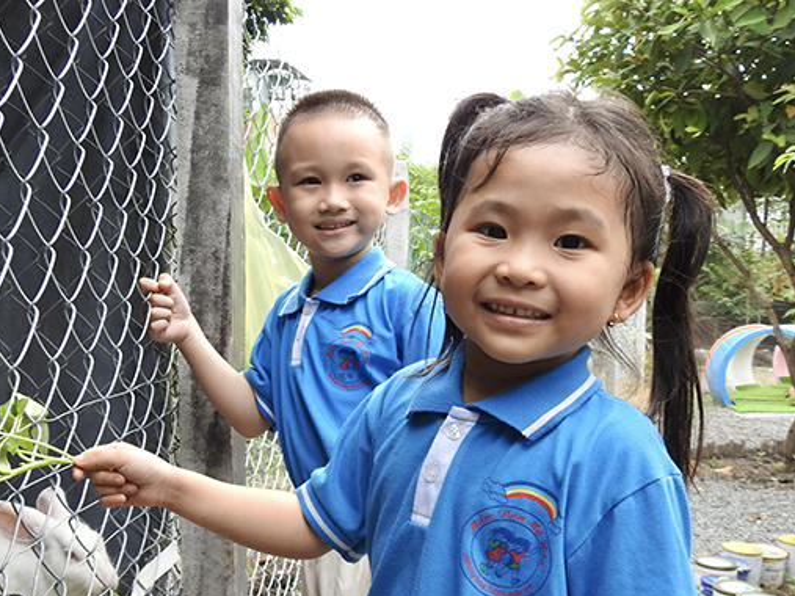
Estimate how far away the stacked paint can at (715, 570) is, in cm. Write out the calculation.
Edge pixels: (693, 571), (736, 571)
Actual span ≈ 21.1 cm
Apparent span = 736 − 693 = 43 px
Focal length ≈ 850 px
Depth = focal length × actual span / apparent span = 850 × 21.1 / 43 = 417.1 cm
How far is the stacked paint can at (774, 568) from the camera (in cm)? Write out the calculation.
Edge pixels: (773, 545), (773, 588)
Actual span ≈ 21.5 cm
Apparent span = 588 − 545 = 43 px
Depth = focal length × actual span / apparent span = 850 × 21.5 / 43 = 425.0 cm
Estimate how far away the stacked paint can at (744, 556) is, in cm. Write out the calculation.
Edge pixels: (753, 543), (753, 585)
Actual span ≈ 20.9 cm
Apparent span = 585 − 543 = 42 px
Depth = focal length × actual span / apparent span = 850 × 20.9 / 42 = 423.0 cm
